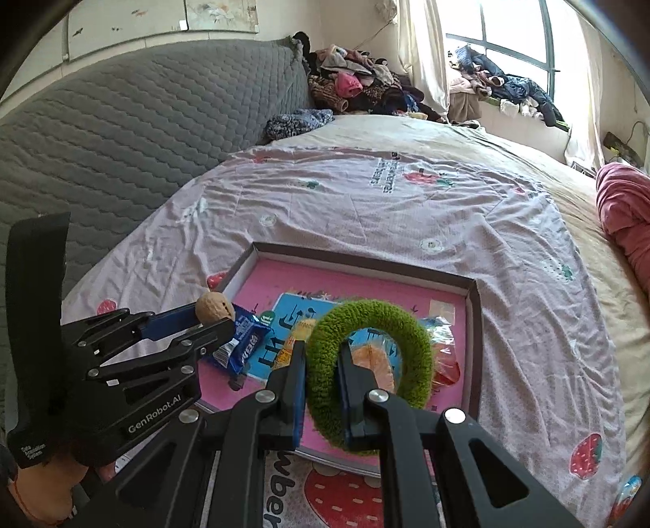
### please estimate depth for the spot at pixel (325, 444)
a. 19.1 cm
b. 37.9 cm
a

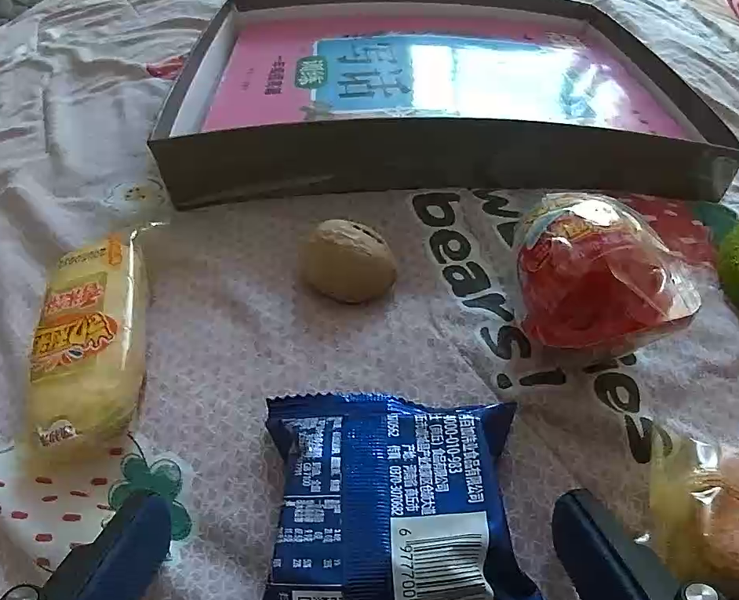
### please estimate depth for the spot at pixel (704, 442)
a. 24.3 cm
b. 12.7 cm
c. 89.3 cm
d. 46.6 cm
b

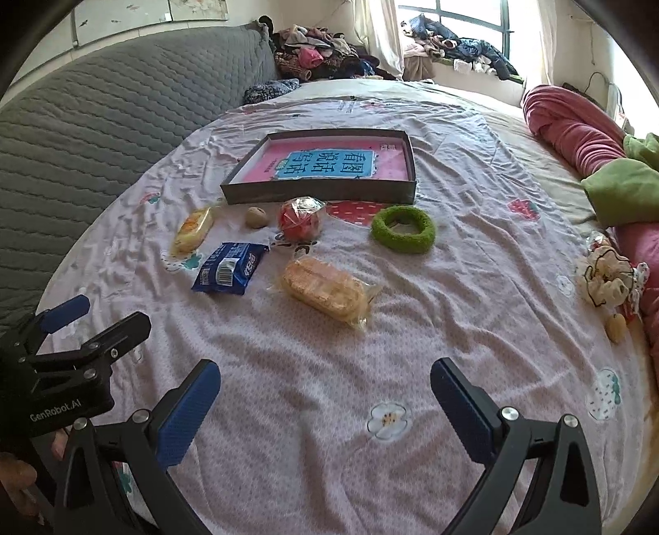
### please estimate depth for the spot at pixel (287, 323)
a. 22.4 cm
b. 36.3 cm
a

